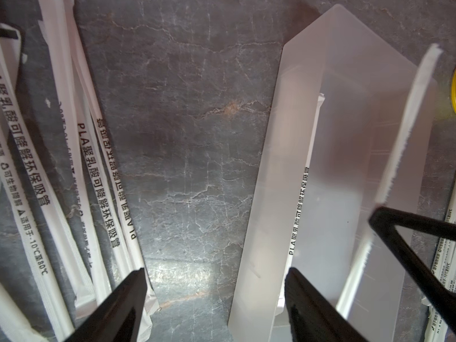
Say whether the storage box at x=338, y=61 is less than 0.1 m from the pincer tips.
[a] No
[b] Yes
-> a
